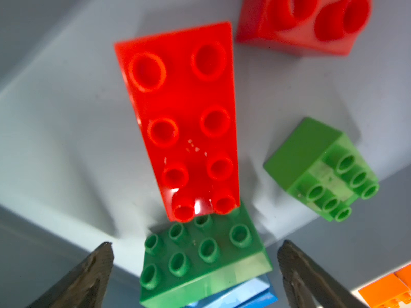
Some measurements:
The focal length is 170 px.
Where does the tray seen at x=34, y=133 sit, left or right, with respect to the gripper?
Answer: Left
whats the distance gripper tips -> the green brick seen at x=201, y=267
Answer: ~0.5 in
